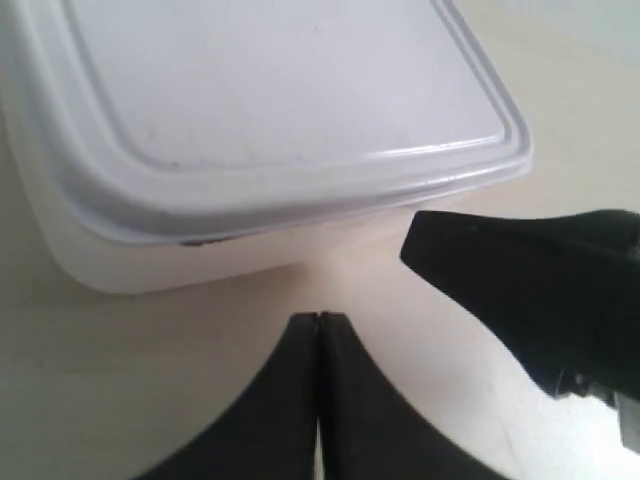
- sensor-to-point at <500, 414> distance: 20.7 centimetres
- the point at <464, 243> camera distance: 14.5 centimetres
- viewer distance to the point at <498, 250>: 13.7 centimetres
- greater camera distance (the point at <527, 90>, the point at <478, 260>): the point at <527, 90>
- camera depth of the point at <55, 309>: 14.2 centimetres
- the point at <34, 434> z-depth: 12.6 centimetres
- the point at <500, 414> to the point at <498, 250> straight line: 10.4 centimetres
